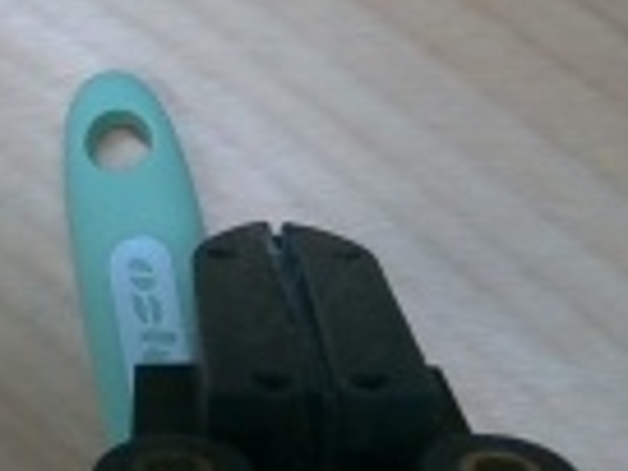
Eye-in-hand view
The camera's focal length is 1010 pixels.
[request] Is the camera more than 7 inches away from the teal-handled utensil @ (131, 233)? Reply YES or NO.
[reply] NO
[request] how far is it point (533, 256) to the teal-handled utensil @ (131, 233)
Use inches. No need to be exact. Use a full sentence.
[reply] The real-world distance between point (533, 256) and the teal-handled utensil @ (131, 233) is approximately 2 inches.
[request] How far is point (584, 371) from point (43, 108) (inches)? No need to be exact. Use a full sentence.
[reply] As the crow flies, point (584, 371) to point (43, 108) is 3 inches.
[request] Report the depth value at point (39, 376). Use inches. No need to be exact. Use a full sentence.
[reply] In this image, the depth of point (39, 376) is roughly 5 inches.
[request] Give the depth of point (533, 256) relative to the camera. Use inches. No need to be exact. Use a full sentence.
[reply] From the viewpoint of this photo, point (533, 256) is 5 inches away.
[request] How far do you reckon point (473, 196) is from point (270, 140) (inches)? No need to be exact. Use a full sentence.
[reply] A straight line from point (473, 196) to point (270, 140) would be 1 inch long.
[request] Give me the range from the camera to point (43, 108). Use inches. No need to be exact. Use a full sentence.
[reply] The estimated depth of point (43, 108) from the camera is 5 inches.
[request] Tell me how far into the scene point (270, 140) sits, measured from the camera. Use inches. No need to be exact. Use a full sentence.
[reply] By my estimate, point (270, 140) is 5 inches from the camera.
